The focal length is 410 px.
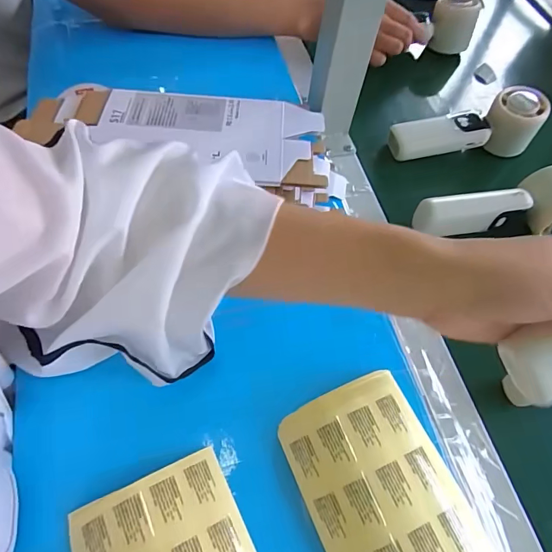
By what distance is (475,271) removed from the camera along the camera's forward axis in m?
0.209

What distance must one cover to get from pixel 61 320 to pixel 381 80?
1.955 ft

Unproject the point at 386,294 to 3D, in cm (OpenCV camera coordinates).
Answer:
(6.3, 1.1, 23.6)

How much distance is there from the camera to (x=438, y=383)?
0.333 m

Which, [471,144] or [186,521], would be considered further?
[471,144]

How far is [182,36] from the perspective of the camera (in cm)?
53.2

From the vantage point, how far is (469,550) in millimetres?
250

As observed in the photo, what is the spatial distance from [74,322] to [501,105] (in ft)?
1.563

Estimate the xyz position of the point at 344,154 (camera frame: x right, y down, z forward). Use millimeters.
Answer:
(77, -136, 463)

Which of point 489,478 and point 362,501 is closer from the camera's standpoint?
point 362,501

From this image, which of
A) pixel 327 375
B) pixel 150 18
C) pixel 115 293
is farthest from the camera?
pixel 150 18

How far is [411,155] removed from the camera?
18.14 inches

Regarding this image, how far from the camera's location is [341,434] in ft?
0.899

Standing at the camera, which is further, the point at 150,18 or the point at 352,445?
the point at 150,18

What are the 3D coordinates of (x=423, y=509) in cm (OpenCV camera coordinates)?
(9.1, 14.5, 25.5)

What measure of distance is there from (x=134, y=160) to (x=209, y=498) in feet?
0.724

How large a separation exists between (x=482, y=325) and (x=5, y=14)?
26.89 inches

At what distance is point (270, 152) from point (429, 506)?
0.305m

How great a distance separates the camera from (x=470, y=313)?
220mm

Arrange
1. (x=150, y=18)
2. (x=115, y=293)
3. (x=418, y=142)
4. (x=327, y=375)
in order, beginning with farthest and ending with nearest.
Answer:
(x=150, y=18), (x=418, y=142), (x=327, y=375), (x=115, y=293)

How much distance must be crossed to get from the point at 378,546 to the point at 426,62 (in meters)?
0.622

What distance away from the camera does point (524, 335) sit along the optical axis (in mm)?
237

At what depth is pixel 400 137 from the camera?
18.03 inches
